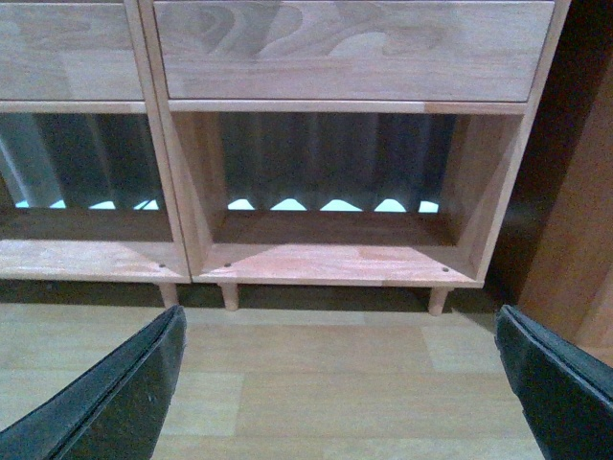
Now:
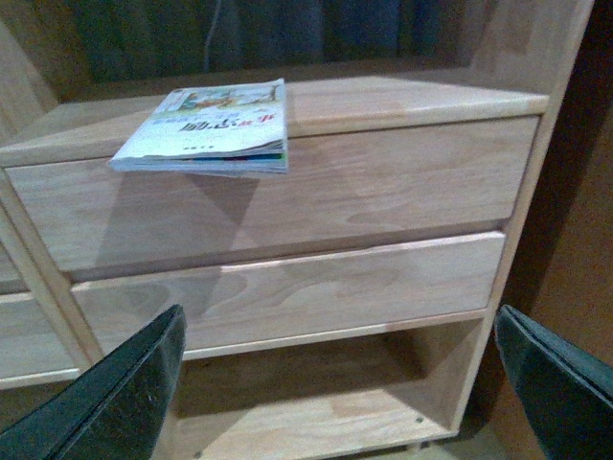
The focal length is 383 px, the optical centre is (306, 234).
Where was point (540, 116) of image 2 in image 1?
out of view
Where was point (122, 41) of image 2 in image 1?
hidden
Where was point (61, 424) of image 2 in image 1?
on the gripper
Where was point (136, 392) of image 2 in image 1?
on the gripper
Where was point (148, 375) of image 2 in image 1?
on the gripper
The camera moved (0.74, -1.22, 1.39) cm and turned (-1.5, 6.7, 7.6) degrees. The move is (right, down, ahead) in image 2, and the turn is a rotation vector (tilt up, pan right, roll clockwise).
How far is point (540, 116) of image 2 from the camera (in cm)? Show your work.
Same point in image 1: out of view, so can't triangulate
Estimated depth ≈ 41.4 cm
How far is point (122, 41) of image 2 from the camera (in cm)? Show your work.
Same point in image 1: hidden, so can't triangulate
Estimated depth ≈ 67.5 cm
